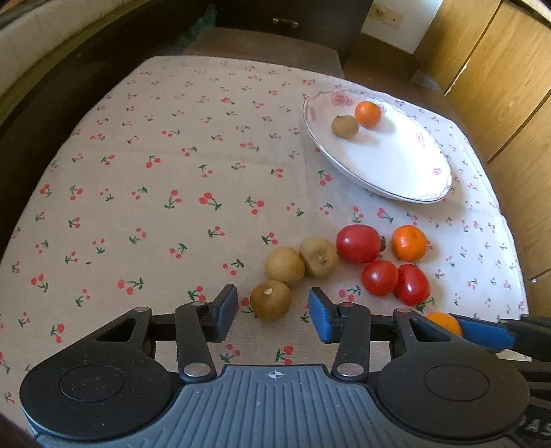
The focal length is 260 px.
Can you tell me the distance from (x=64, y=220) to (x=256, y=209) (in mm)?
165

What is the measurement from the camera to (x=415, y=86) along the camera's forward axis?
1083 millimetres

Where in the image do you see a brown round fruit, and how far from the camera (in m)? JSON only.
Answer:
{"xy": [270, 300], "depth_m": 0.155}

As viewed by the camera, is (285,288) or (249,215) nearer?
(285,288)

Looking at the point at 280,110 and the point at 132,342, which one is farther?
the point at 280,110

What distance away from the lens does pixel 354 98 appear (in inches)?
11.91

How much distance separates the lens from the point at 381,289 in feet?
0.58

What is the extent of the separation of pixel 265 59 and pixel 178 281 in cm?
37.5

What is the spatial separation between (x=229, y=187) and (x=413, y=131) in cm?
25.5

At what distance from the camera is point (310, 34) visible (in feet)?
2.57

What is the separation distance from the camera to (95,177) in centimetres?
18.9

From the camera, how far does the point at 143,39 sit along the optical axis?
0.35 metres

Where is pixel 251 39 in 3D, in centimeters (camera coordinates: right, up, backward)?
(-4.6, 35.3, -40.5)

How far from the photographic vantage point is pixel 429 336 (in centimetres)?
7.3

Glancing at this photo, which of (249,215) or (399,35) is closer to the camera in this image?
(249,215)

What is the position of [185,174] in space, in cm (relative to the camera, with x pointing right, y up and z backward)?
(-7.7, 4.3, -21.3)

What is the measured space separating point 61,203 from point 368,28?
1.46 metres

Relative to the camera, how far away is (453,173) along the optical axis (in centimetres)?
31.0
